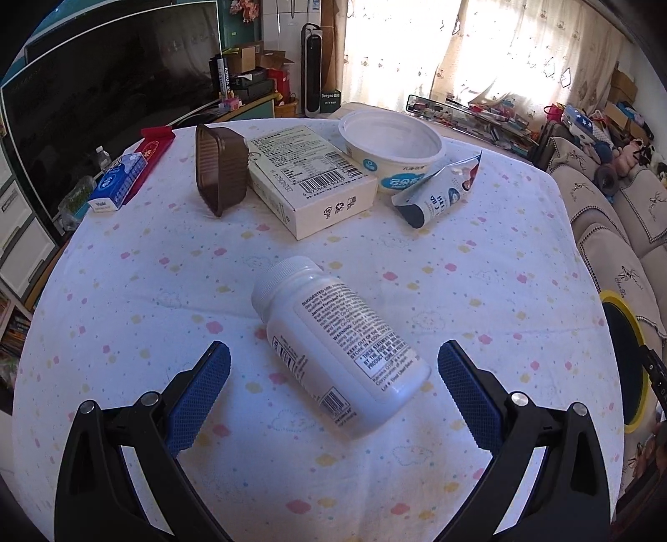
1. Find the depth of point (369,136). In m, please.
0.197 m
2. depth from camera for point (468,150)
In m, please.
0.252 m
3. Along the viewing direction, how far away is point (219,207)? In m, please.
0.183 m
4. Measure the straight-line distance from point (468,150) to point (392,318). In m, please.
0.242 m
